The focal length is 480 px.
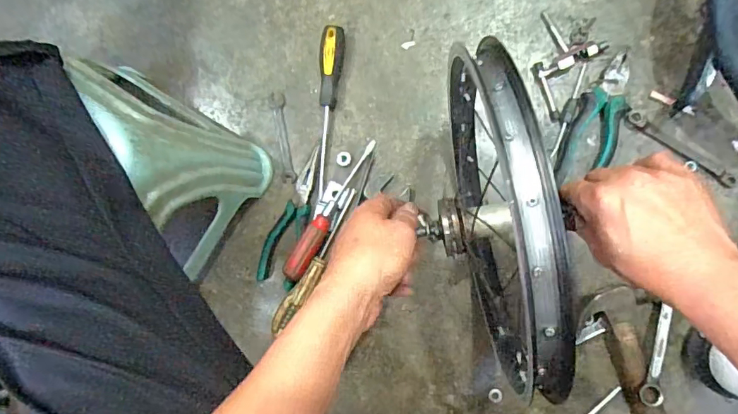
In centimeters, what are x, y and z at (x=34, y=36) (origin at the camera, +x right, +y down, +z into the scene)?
(-45.7, -23.2, 65.6)

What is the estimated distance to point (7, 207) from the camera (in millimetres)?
368

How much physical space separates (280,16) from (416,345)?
0.46 metres

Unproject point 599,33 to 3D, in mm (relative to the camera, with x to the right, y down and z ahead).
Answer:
(280, -211, 585)

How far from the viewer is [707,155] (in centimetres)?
56.3

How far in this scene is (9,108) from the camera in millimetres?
397

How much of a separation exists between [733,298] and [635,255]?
0.06 metres

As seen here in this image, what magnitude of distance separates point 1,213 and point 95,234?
0.211 ft

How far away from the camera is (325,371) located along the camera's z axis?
0.31 metres

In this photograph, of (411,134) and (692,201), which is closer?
(692,201)

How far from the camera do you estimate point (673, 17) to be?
0.57 metres

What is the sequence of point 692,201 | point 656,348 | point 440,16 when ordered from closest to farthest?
point 692,201 → point 656,348 → point 440,16

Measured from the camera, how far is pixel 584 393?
57.2 centimetres

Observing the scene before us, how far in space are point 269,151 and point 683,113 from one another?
0.51 metres

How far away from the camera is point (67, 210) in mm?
390

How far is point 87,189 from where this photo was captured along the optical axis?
0.40m

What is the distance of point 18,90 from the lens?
40.4 centimetres

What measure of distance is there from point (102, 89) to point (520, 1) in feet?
1.61

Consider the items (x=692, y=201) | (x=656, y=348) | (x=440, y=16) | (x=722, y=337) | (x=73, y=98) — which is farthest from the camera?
(x=440, y=16)

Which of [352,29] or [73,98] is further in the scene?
[352,29]

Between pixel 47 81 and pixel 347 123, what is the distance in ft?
1.06

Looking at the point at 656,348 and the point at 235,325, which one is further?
the point at 235,325

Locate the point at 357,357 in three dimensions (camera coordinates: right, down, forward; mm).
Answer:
(-14, 189, 603)
